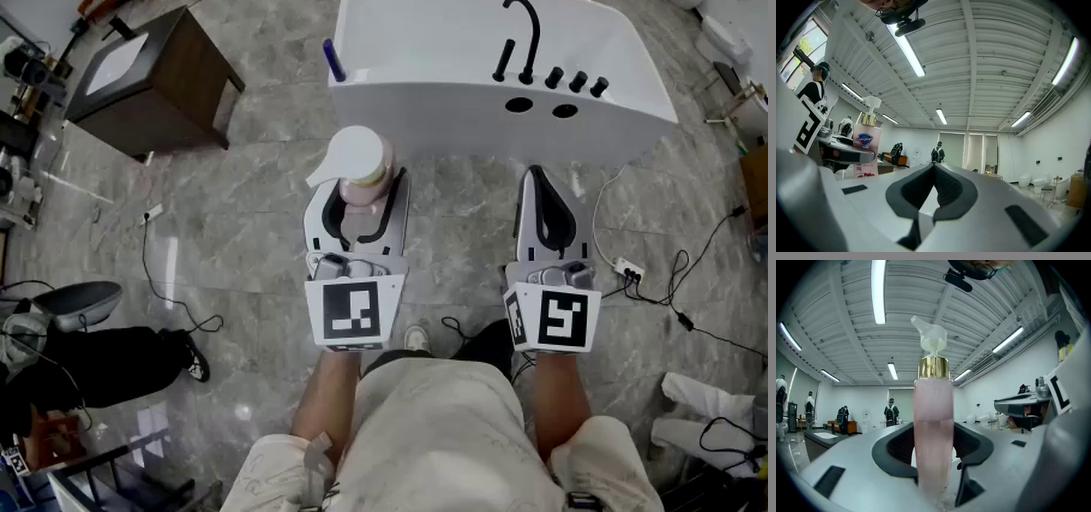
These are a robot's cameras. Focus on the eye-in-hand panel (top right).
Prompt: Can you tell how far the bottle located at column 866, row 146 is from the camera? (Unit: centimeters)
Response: I'd estimate 14.3 centimeters.

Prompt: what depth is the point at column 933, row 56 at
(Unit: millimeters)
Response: The point at column 933, row 56 sits about 1309 millimeters away.

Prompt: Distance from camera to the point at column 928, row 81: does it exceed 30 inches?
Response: Yes

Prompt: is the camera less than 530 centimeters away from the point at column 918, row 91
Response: Yes

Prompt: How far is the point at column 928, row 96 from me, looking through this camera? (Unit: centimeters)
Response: It's about 254.9 centimeters away.

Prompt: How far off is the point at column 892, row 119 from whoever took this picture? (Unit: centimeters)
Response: Roughly 420.3 centimeters from the viewpoint.

